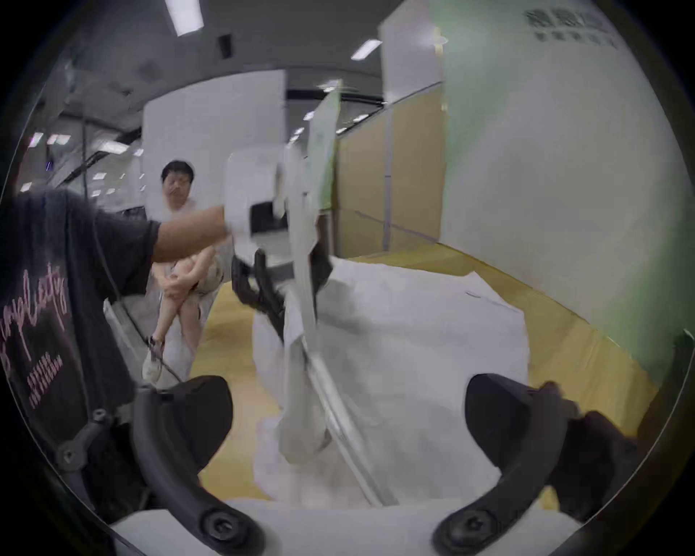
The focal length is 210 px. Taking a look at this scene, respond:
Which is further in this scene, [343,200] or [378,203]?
[343,200]

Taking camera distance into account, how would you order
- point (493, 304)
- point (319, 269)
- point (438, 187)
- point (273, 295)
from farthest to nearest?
point (438, 187) → point (493, 304) → point (319, 269) → point (273, 295)

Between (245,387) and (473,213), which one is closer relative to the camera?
(245,387)

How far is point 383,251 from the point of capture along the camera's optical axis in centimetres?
121.4

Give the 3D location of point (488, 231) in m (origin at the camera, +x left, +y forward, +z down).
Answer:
(-0.438, 0.535, -0.146)

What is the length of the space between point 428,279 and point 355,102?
6.557 m

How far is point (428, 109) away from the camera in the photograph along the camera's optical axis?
58.3 cm

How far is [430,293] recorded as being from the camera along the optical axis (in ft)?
1.345

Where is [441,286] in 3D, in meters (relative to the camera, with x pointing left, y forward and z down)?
(-0.210, 0.430, 0.018)

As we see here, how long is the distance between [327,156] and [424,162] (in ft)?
4.634

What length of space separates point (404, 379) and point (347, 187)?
157.0 centimetres

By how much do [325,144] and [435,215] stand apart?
167.2cm

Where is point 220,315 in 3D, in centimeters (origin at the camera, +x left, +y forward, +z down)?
(29.8, 42.0, 8.6)

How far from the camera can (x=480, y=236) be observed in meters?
0.569

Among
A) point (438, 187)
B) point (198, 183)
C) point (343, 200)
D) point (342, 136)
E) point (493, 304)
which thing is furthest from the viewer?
point (343, 200)

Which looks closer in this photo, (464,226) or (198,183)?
(464,226)

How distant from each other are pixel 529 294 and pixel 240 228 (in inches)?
22.97

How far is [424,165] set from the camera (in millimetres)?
720

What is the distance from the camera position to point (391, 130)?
84.1 cm

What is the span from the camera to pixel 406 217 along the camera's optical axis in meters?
0.938

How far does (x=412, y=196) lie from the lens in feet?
2.794

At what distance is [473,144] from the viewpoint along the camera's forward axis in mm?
479

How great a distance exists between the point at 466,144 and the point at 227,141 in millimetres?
1508
